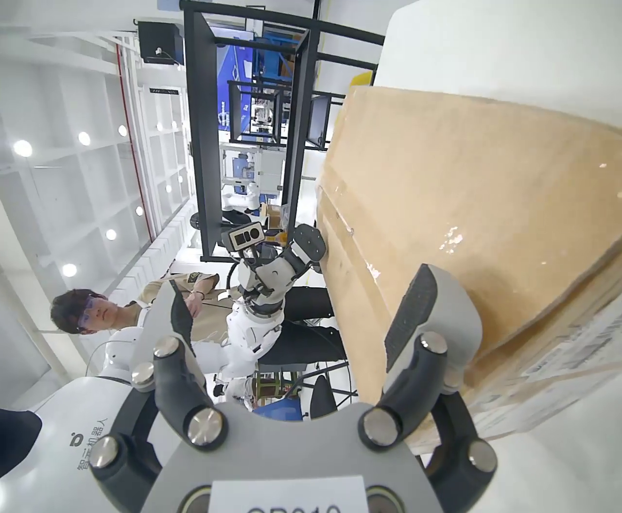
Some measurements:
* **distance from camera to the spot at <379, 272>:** 16.2 cm.
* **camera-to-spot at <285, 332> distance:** 93.1 cm.
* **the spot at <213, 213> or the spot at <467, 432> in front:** The spot at <467, 432>.
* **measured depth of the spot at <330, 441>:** 5.9 cm.
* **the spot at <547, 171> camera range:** 7.9 cm.
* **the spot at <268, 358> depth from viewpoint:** 90.1 cm.
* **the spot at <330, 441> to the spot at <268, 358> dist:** 91.5 cm.
